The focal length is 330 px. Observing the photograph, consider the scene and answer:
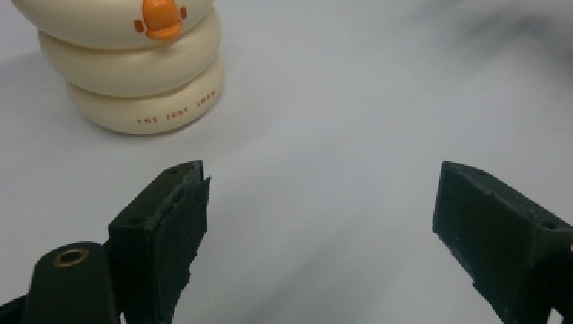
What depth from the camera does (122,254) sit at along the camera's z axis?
0.219 feet

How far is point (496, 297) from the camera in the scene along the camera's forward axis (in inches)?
2.92

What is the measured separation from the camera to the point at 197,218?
90mm

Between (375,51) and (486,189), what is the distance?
25.2 cm

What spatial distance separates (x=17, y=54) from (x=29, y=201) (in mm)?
143

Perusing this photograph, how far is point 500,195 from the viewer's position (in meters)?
0.075

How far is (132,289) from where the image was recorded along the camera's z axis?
6.8cm

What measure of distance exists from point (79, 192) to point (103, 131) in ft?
0.155

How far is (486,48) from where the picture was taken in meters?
0.324

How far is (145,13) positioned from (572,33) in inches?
17.17

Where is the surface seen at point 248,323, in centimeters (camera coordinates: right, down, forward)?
(-1.9, 7.9, 16.3)

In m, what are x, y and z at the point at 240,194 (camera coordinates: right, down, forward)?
(-0.028, 0.020, 0.205)

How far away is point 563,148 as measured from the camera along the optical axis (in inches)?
9.99

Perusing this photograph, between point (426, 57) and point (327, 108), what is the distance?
0.123 m

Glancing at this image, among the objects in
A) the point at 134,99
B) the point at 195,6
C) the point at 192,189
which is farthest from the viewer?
the point at 134,99

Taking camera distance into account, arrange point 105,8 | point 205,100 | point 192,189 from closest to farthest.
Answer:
point 192,189 < point 105,8 < point 205,100

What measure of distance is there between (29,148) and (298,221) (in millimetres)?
175

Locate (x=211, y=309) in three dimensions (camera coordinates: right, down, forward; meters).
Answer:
(-0.037, 0.073, 0.165)

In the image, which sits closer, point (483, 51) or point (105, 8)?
point (105, 8)

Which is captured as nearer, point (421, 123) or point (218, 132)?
point (218, 132)

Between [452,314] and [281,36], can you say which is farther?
[281,36]

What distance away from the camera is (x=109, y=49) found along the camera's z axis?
172mm

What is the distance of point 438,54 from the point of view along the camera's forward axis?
311 millimetres
